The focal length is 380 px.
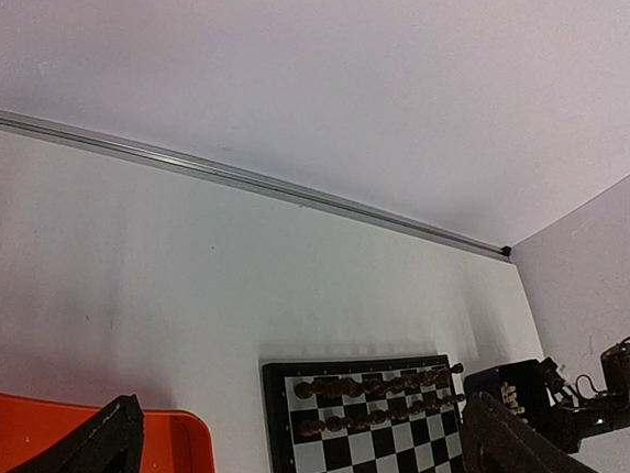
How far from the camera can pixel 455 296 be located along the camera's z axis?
0.597m

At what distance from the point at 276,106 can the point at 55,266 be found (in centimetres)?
27.2

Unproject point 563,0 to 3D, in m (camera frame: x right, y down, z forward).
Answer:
(0.268, -0.249, 0.283)

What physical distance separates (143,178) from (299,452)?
0.309 meters

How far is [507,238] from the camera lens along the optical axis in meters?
0.817

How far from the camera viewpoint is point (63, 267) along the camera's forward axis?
0.267m

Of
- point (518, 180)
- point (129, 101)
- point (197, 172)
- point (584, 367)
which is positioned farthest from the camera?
point (584, 367)

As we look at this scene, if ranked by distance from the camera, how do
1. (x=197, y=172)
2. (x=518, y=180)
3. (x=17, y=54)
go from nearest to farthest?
(x=17, y=54)
(x=197, y=172)
(x=518, y=180)

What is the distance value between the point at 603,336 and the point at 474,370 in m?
0.395

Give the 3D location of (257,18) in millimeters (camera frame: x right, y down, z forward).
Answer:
(-49, -191, 286)

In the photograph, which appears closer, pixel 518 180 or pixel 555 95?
pixel 555 95

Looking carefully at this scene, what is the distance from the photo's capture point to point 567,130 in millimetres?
482

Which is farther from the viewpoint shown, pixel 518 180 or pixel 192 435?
pixel 518 180

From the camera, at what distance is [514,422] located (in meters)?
0.074

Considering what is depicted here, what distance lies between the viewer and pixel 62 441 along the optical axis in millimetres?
62

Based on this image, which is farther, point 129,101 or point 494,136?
point 494,136

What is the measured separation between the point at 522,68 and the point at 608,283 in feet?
1.899

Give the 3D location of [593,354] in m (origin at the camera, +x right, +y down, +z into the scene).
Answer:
(0.618, 0.263, 0.644)

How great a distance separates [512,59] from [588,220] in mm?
570

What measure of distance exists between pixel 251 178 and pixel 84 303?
0.260 m

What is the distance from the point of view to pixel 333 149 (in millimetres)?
462

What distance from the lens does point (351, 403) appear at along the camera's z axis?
35.7 cm

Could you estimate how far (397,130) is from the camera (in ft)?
1.462
